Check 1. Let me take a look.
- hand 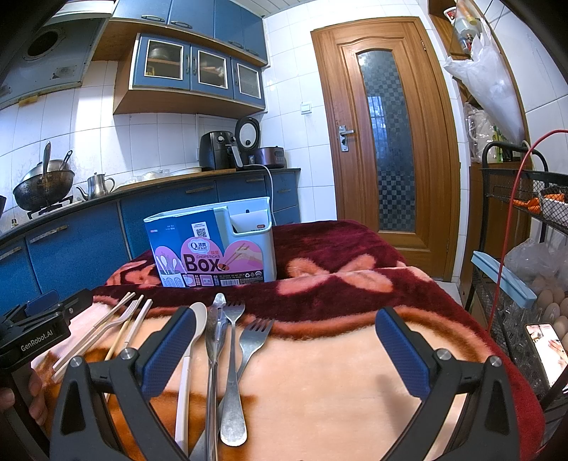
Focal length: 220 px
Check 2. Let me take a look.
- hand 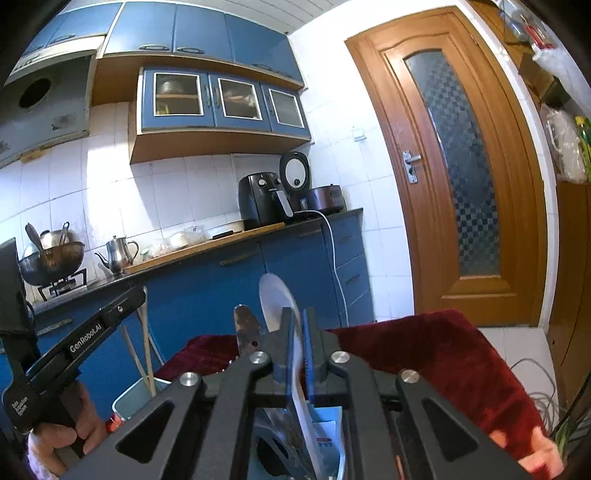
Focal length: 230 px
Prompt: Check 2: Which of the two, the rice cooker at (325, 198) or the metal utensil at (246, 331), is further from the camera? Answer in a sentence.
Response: The rice cooker sits farther back.

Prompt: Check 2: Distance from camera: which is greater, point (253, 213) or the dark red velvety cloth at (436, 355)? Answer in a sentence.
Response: That would be point (253, 213).

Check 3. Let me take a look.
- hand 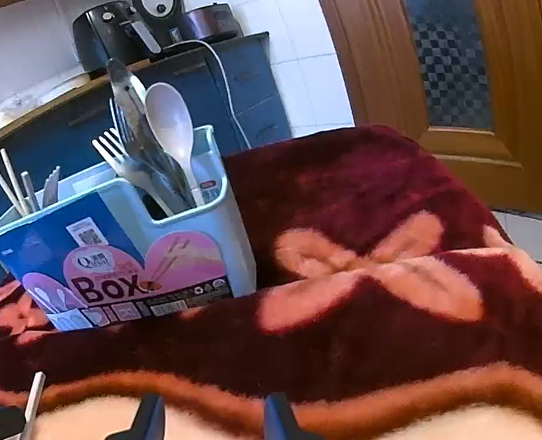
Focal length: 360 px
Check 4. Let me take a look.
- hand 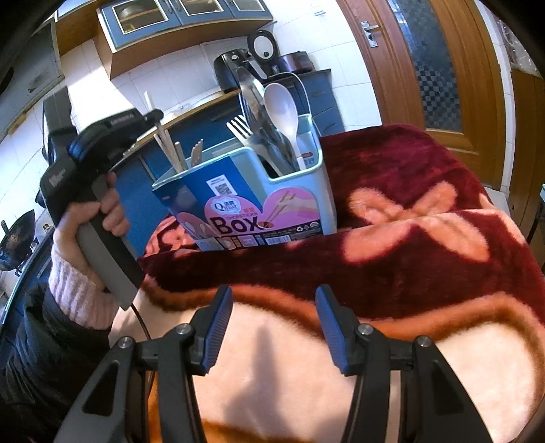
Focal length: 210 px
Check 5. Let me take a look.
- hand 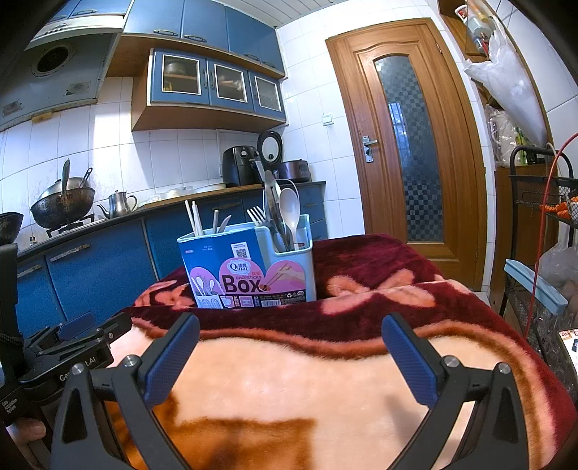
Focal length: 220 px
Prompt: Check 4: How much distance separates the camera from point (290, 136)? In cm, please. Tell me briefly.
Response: Maybe 18.3 cm.

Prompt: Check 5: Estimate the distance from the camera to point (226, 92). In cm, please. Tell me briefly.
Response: Estimated at 105.8 cm.

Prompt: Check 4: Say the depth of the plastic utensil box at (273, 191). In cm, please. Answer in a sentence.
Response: I'd estimate 17.8 cm.

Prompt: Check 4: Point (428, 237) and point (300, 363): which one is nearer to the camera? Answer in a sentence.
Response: The nearer one is point (300, 363).

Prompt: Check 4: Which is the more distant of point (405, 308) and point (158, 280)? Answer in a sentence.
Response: Point (158, 280) is the farther one.

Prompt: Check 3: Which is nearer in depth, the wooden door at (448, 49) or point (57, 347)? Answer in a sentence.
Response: It looks like point (57, 347) is nearer.

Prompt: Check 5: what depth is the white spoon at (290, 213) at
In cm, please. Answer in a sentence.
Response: The camera is 31.0 cm from the white spoon at (290, 213).

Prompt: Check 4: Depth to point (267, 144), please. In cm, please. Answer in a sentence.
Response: It's 20.6 cm away.

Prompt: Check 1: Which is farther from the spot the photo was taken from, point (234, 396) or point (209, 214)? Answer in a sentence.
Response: Point (209, 214) is further away.

